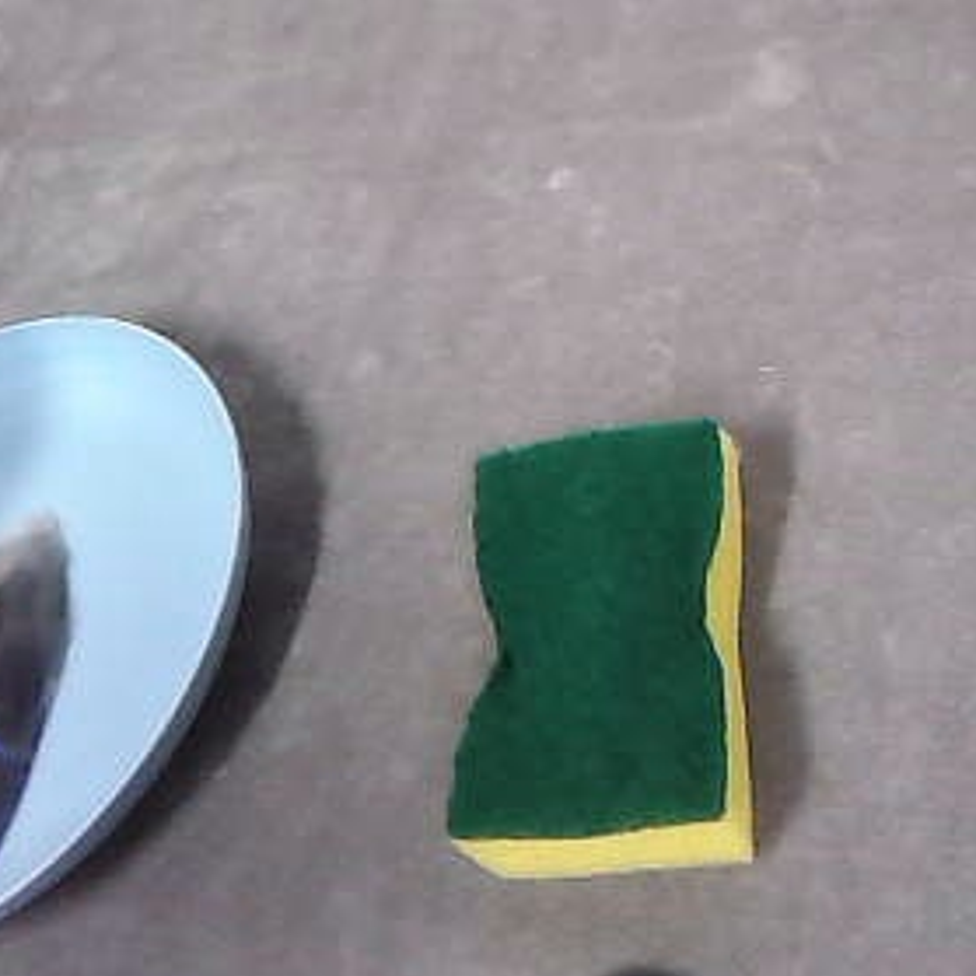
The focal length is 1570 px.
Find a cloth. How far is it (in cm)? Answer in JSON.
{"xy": [610, 645], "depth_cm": 36.7}
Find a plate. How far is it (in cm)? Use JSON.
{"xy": [120, 435], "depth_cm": 49.8}
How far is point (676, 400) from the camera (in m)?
0.44
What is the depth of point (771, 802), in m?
0.37
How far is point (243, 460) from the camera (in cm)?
45.9
